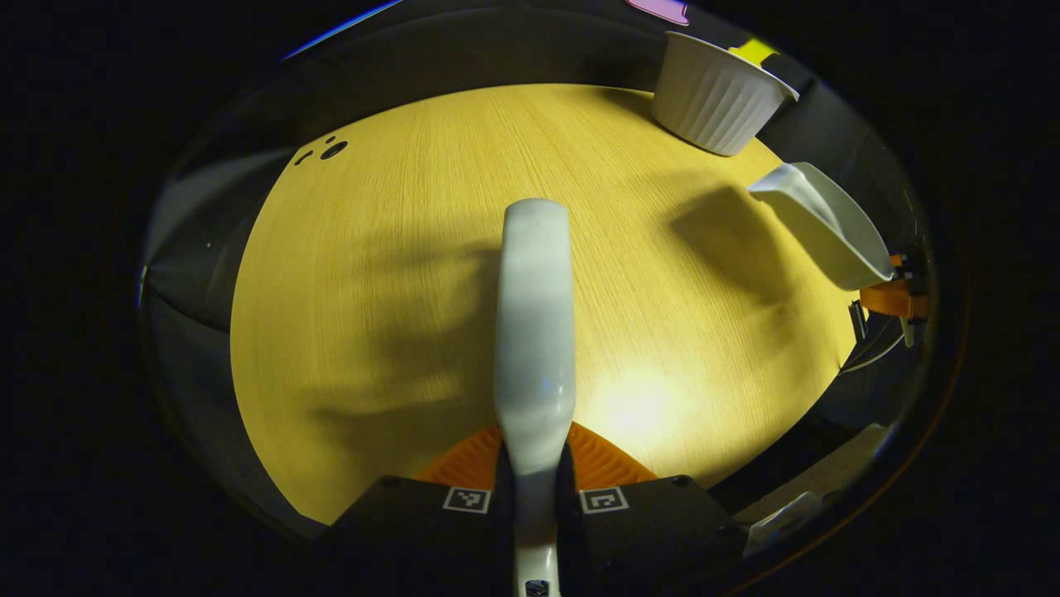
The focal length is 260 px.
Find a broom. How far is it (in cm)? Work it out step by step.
Position in the image: (535, 332)
Endpoints: (494, 398), (575, 398)
Size in the image = 575 − 494 = 81 px
Physical size ≈ 3.1 cm
Depth = focal length × physical size ÷ size in the image = 260 × 3.1 ÷ 81 = 10.0 cm
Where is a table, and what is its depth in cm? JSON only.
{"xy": [397, 249], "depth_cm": 19.9}
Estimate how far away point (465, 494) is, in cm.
6.5
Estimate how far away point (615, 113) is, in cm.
28.2
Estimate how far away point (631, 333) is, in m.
0.185
